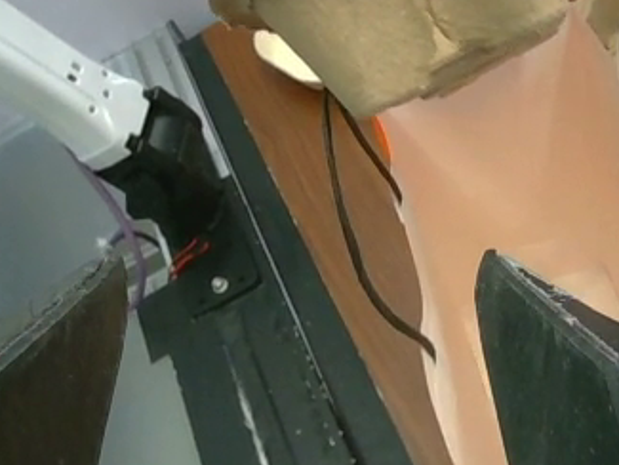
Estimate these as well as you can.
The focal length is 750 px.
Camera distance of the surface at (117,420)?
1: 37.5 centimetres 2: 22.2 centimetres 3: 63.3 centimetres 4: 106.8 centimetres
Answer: 3
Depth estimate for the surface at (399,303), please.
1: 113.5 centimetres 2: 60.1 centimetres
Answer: 2
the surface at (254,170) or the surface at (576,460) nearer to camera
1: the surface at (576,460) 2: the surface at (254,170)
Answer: 1
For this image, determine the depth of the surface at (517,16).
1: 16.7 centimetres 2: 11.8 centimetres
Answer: 1
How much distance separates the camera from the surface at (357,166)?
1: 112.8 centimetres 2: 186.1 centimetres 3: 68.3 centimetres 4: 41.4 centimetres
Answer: 3
